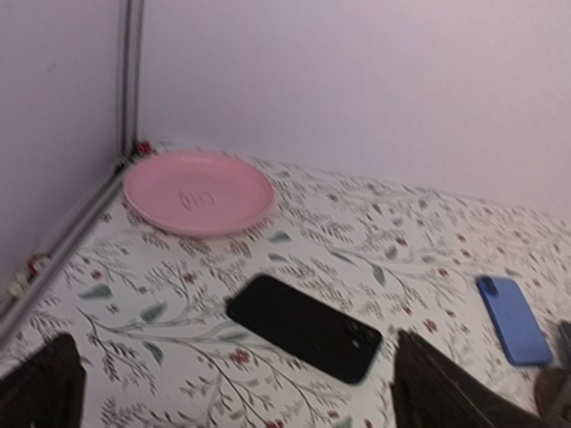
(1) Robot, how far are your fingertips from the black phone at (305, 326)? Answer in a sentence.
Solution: Measured at the fingertips, my distance to the black phone at (305, 326) is 0.265m.
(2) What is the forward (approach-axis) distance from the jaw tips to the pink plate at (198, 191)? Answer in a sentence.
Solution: Measured along the approach axis, the fingertips are short of the pink plate at (198, 191) by 0.392m.
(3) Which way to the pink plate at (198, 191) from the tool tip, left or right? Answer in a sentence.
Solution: To reach the pink plate at (198, 191), the hand has to go left.
